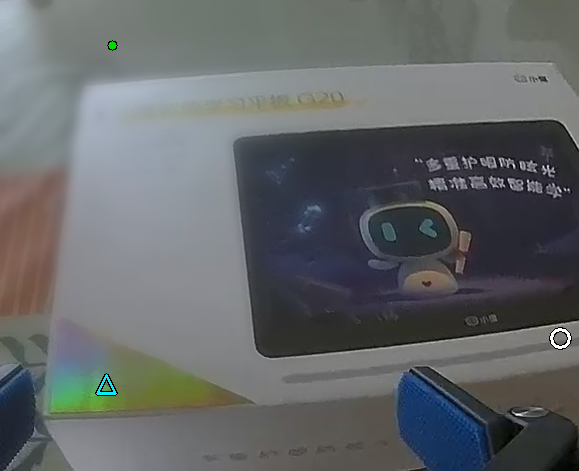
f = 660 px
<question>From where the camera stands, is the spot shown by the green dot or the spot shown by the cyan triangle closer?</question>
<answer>the spot shown by the cyan triangle</answer>
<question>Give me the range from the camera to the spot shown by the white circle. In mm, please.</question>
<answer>~223 millimeters</answer>
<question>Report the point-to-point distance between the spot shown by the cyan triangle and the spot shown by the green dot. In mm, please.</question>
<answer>~321 millimeters</answer>
